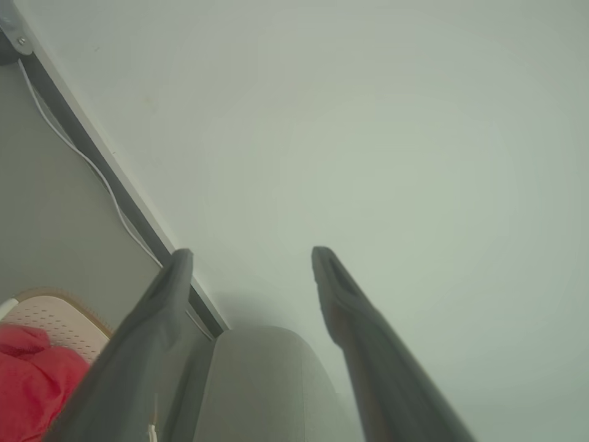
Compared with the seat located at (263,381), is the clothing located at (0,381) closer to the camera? yes
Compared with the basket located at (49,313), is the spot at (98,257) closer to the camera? no
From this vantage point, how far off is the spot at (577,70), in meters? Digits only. 0.572
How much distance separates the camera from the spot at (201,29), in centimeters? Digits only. 53.6
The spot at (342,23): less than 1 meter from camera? yes
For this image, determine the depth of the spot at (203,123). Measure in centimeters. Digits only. 62.5
